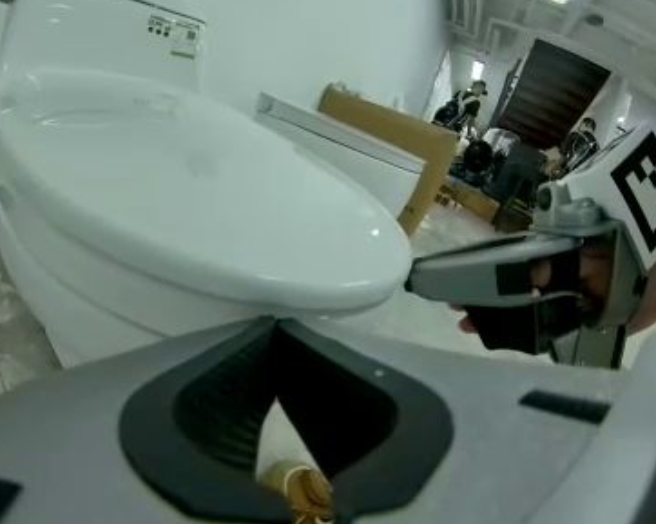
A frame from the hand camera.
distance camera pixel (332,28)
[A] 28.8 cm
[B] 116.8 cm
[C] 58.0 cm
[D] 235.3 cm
[B]
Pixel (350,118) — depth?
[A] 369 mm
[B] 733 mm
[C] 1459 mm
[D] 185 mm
[C]
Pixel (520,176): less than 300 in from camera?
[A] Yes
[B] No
[A]
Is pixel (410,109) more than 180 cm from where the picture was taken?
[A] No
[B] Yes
[B]
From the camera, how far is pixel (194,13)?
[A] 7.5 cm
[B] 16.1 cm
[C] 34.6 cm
[C]
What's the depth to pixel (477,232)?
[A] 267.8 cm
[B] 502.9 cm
[A]
